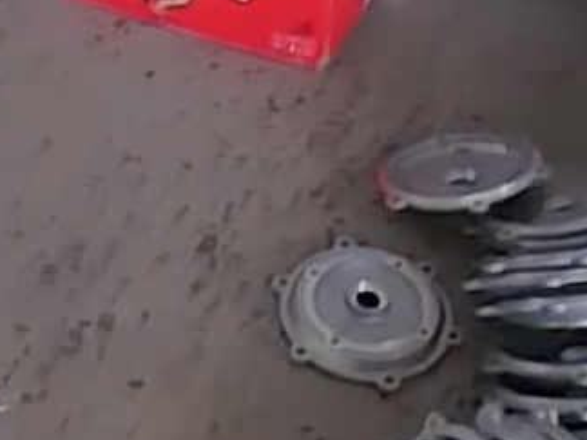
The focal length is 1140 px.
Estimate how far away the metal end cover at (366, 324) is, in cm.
85.7
